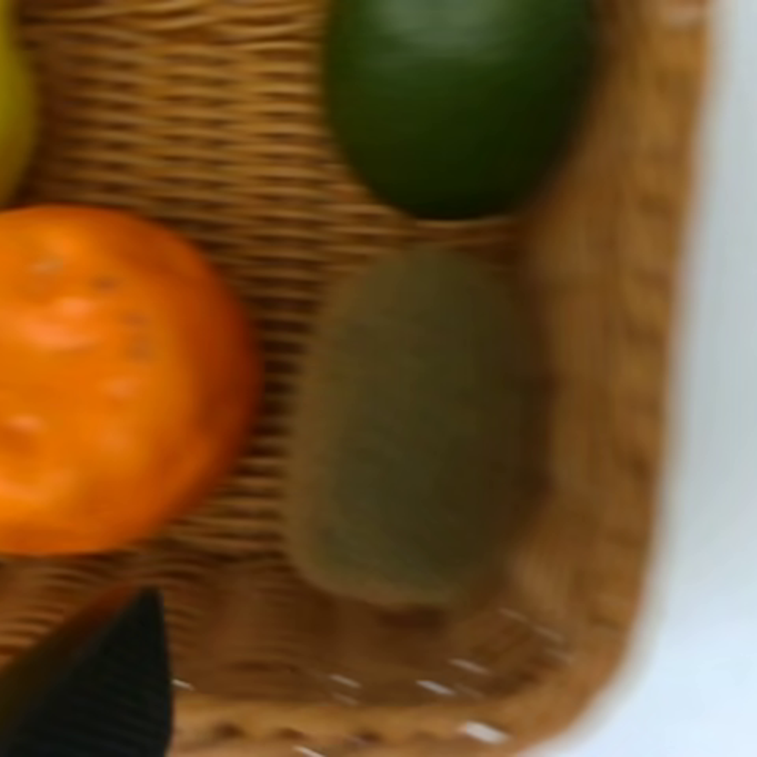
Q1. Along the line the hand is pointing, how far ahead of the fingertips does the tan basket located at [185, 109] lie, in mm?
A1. 159 mm along the approach axis.

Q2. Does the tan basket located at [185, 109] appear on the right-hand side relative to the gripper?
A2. No.

